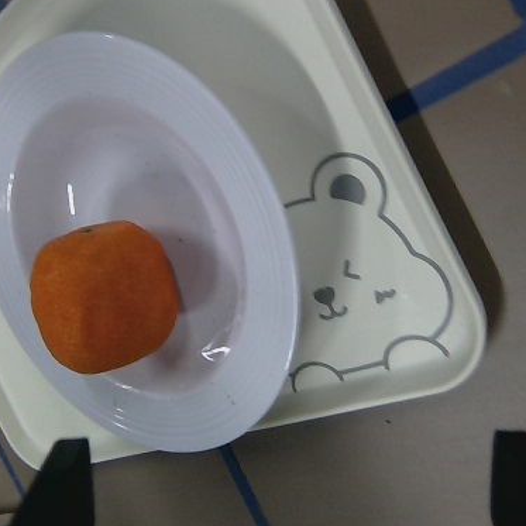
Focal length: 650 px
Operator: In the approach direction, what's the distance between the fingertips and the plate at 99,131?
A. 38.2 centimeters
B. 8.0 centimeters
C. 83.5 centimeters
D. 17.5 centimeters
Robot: D
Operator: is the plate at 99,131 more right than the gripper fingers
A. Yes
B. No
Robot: B
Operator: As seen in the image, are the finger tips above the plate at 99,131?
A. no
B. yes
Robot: A
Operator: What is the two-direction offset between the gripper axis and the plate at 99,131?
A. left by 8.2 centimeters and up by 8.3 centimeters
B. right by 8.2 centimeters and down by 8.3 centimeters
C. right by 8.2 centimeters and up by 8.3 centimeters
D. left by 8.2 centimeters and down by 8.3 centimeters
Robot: A
